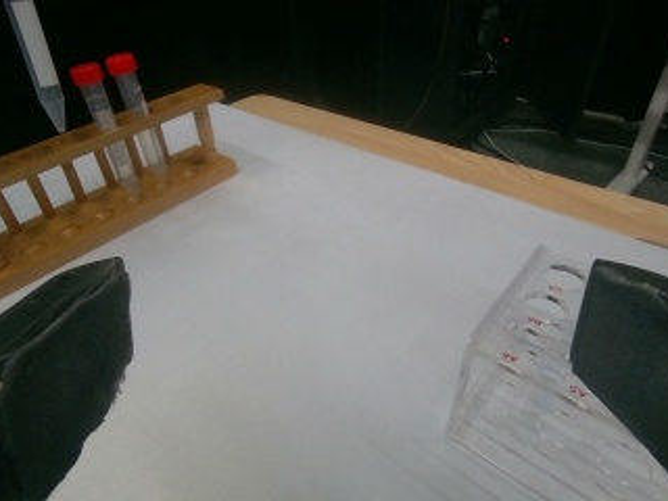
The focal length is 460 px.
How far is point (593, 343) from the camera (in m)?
0.086
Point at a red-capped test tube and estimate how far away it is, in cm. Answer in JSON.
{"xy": [88, 78], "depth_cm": 33.5}
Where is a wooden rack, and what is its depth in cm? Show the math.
Pixel: (7, 257)
Edges: (66, 134), (106, 240)
Size in pixels = √((106 − 66)² + (240 − 134)²) = 113 px
Real size ≈ 8.8 cm
Distance = focal length × real size / size in pixels = 460 × 8.8 / 113 = 35.8 cm
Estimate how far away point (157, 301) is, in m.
0.320
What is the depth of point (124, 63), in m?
0.345
